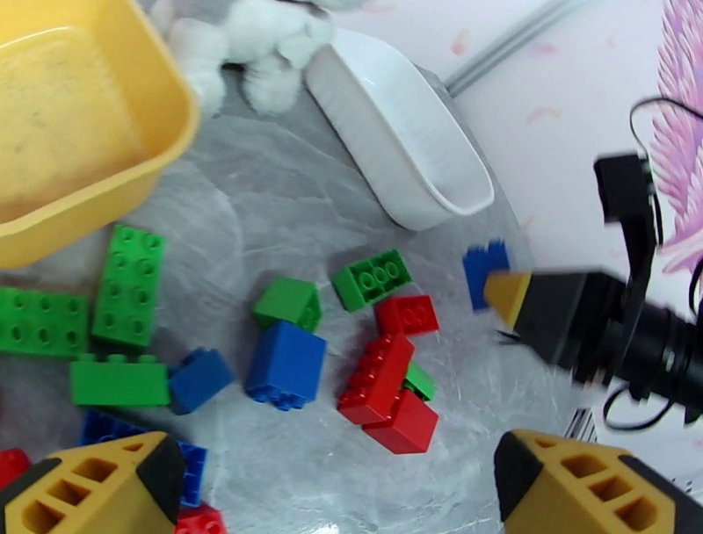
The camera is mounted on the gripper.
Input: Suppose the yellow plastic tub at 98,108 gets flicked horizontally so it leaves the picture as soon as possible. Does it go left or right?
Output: Left
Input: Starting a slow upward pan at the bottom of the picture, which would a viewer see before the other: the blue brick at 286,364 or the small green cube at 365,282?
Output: The blue brick
